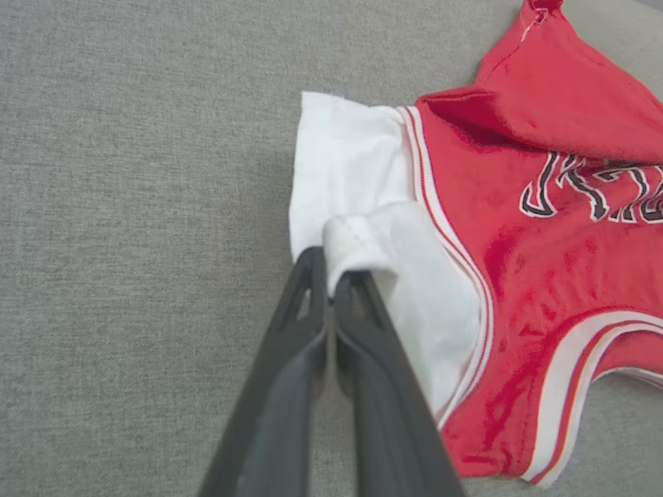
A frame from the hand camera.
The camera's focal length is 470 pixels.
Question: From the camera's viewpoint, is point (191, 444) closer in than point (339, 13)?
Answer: Yep

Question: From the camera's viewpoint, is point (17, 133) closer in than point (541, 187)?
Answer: Yep

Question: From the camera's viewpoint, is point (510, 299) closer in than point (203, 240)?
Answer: Nope

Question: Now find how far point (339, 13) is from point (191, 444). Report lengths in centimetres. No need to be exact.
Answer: 25 cm or so.

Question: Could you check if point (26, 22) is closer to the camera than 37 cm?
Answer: Yep

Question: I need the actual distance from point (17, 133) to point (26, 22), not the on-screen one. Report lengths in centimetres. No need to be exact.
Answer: The distance is about 6 cm.

